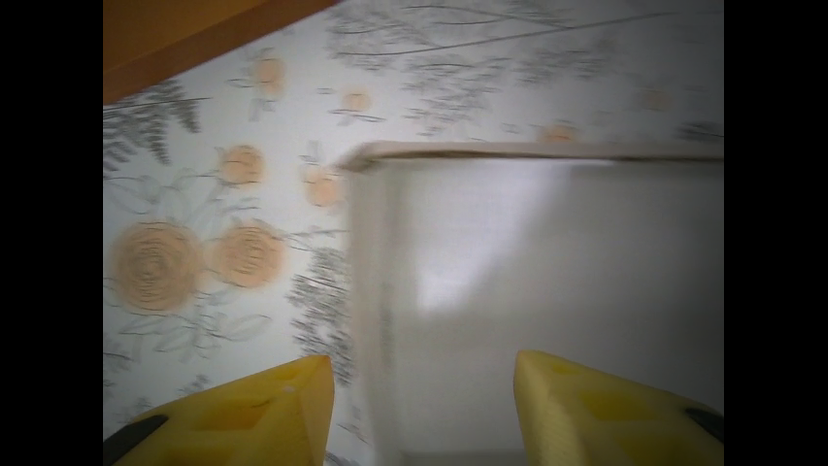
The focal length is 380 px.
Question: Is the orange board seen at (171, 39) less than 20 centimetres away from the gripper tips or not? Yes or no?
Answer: yes

